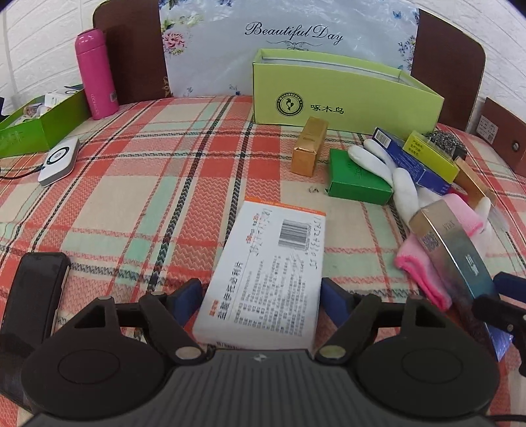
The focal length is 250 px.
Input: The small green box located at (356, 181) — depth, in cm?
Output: 21.4
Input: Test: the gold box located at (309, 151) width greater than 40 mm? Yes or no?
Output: no
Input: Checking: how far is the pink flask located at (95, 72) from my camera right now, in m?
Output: 0.322
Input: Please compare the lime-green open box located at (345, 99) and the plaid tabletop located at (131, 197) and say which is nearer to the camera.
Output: plaid tabletop
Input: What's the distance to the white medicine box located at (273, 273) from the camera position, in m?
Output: 0.140
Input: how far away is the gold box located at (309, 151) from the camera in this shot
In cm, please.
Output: 22.6
